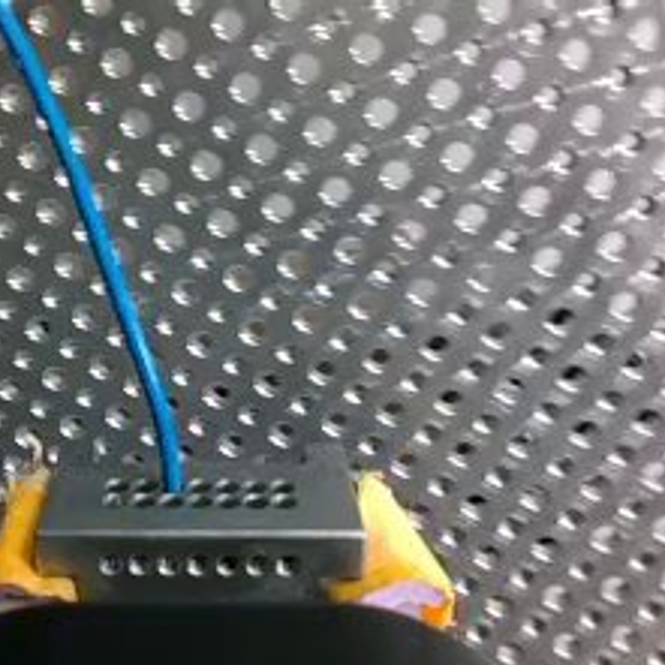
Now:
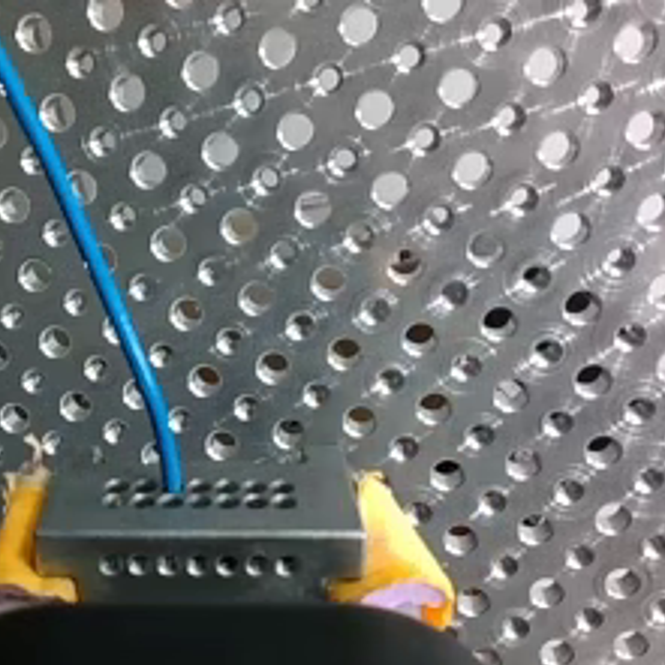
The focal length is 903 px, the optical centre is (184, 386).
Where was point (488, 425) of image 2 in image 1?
[505, 466]
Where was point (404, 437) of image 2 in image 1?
[439, 476]
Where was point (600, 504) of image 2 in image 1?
[594, 526]
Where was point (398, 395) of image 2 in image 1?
[434, 444]
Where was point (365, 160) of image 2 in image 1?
[404, 271]
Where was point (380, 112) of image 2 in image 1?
[414, 236]
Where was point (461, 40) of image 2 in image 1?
[474, 185]
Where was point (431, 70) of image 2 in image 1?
[452, 206]
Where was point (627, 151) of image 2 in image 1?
[602, 263]
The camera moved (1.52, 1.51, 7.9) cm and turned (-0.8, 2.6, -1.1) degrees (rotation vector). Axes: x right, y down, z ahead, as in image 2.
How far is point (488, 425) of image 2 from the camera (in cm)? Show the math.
In image 1: (505, 466)
Lens distortion: small
Without the rotation = (505, 466) rotated by (0.8, -2.6, 1.1) degrees = (458, 458)
Parallax in y = 458 - 425 = 33 px
Pixels from centre = 458 - 386 = 72 px
Depth = (focal length * move down - pixels from centre * move ahead) / parallax = (903 * 1.51 - 72 * 7.9) / 33 = (1363.53 - 568.8) / 33 = 794.73 / 33 = 24.1 cm
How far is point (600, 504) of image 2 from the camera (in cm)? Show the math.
In image 1: (594, 526)
Lens distortion: small
Without the rotation = (594, 526) rotated by (0.8, -2.6, 1.1) degrees = (542, 518)
Parallax in x = 542 - 600 = -58 px
Pixels from centre = 542 - 184 = 358 px
Depth = (focal length * move right - pixels from centre * move ahead) / parallax = (903 * 1.52 - 358 * 7.9) / (-58) = (1372.56 - 2828.2) / (-58) = -1455.64 / (-58) = 25.1 cm
